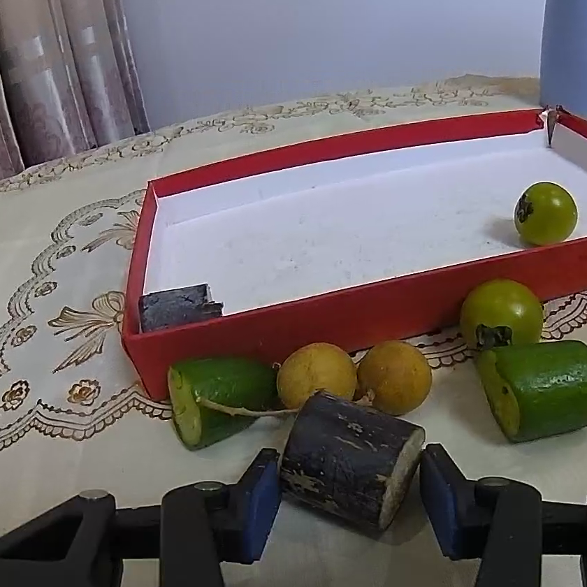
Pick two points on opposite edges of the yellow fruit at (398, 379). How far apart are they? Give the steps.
True span ≈ 2.6 cm
Edges: (369, 350), (421, 402)
Span in pixels = √((421 − 369)² + (402 − 350)²) = 74 px
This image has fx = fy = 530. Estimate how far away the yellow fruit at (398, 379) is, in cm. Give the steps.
Depth = focal length × true span / span in pixels = 530 × 2.6 / 74 = 18.6 cm
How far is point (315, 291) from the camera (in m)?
0.26
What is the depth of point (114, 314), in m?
0.27
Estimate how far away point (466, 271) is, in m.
0.20
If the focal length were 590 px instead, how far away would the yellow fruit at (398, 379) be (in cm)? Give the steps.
Depth = focal length × true span / span in pixels = 590 × 2.6 / 74 = 20.7 cm
